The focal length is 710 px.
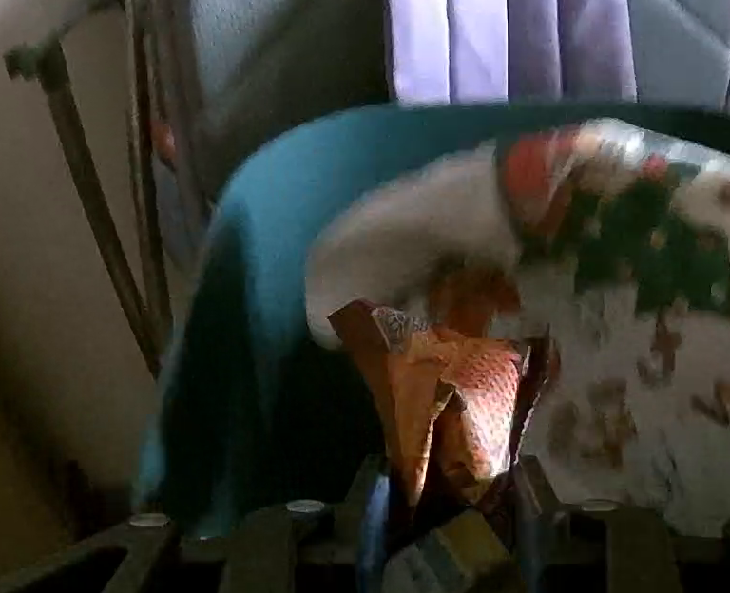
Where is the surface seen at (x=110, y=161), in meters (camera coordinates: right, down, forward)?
(-0.198, -0.103, 0.519)

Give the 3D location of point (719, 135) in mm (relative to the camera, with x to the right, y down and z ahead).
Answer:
(143, -67, 259)

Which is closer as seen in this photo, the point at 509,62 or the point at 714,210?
the point at 714,210

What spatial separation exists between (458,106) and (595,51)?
2.90 inches

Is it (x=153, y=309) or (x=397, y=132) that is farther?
(x=153, y=309)

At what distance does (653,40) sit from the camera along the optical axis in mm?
304

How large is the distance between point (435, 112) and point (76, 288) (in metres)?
0.474

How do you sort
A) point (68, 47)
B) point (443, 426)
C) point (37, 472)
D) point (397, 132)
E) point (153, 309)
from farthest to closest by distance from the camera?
point (37, 472)
point (153, 309)
point (68, 47)
point (397, 132)
point (443, 426)

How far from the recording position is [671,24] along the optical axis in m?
0.303

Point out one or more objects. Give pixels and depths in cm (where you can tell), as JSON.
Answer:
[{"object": "teal bin", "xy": [259, 316], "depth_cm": 26.1}, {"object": "crumpled orange wrapper", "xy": [450, 402], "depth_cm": 13.7}, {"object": "napkin", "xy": [659, 364]}]

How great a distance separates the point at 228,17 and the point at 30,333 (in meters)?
0.498

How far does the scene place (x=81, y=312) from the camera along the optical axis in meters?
0.653

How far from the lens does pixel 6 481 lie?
0.675m

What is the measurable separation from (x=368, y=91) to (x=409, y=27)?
0.046 meters

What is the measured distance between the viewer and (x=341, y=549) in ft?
0.316

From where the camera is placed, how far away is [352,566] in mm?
93

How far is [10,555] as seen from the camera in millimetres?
751

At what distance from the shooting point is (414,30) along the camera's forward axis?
0.268 meters
